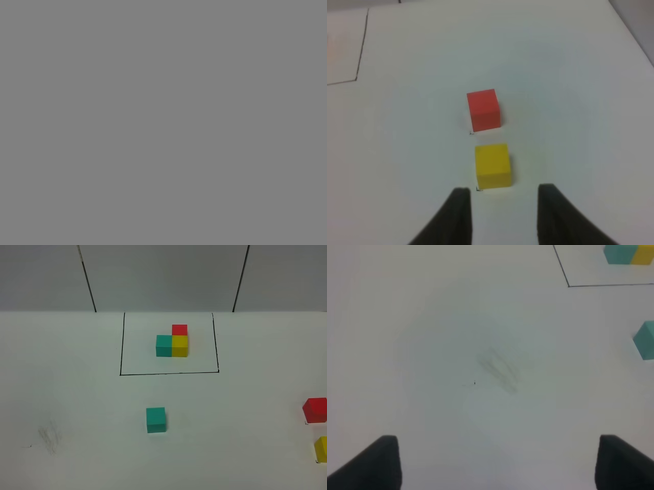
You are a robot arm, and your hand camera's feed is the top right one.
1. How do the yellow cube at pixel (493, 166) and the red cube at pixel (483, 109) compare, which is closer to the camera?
Looks like the yellow cube.
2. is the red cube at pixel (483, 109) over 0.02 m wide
Yes.
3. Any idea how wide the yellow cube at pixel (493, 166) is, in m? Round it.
Somewhere near 0.04 m.
